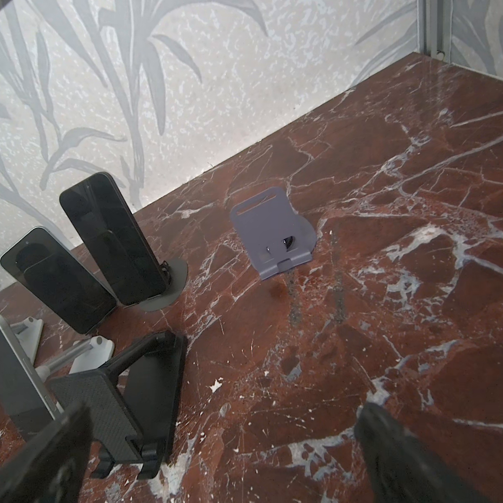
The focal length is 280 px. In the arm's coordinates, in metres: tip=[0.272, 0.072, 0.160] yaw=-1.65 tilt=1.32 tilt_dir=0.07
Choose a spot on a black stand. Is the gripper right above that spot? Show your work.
Black stand: pixel (126, 428)
Going straight down, the gripper lands at: (331, 492)
Gap right in the picture ≈ -0.138 m
Gap up in the picture ≈ 0.042 m
Picture right, in the arm's axes = (cos(yaw), sin(yaw)) = (cos(-1.65), sin(-1.65)) = (-0.079, -0.997)
Picture up, in the arm's axes = (-sin(yaw), cos(yaw)) = (0.997, -0.079)
Move = gap right · picture right + gap up · picture up = -0.138 · (-0.079, -0.997) + 0.042 · (0.997, -0.079) = (0.053, 0.134) m
Target = tip + move = (0.272, 0.072) + (0.053, 0.134) = (0.325, 0.206) m
Distance to move = √(0.053² + 0.134²) = 0.144 m
Lined up (within 0.02 m)? 0.144 ≥ 0.02, so no
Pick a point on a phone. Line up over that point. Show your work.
Phone: pixel (92, 201)
Going straight down, the gripper lands at: (331, 492)
Gap right in the picture ≈ -0.156 m
Gap up in the picture ≈ 0.230 m
Picture right, in the arm's axes = (cos(yaw), sin(yaw)) = (cos(-1.65), sin(-1.65)) = (-0.079, -0.997)
Picture up, in the arm's axes = (-sin(yaw), cos(yaw)) = (0.997, -0.079)
Move = gap right · picture right + gap up · picture up = -0.156 · (-0.079, -0.997) + 0.230 · (0.997, -0.079) = (0.242, 0.137) m
Target = tip + move = (0.272, 0.072) + (0.242, 0.137) = (0.514, 0.209) m
Distance to move = √(0.242² + 0.137²) = 0.278 m
Lined up before the move (within 0.02 m)? 0.278 ≥ 0.02, so no
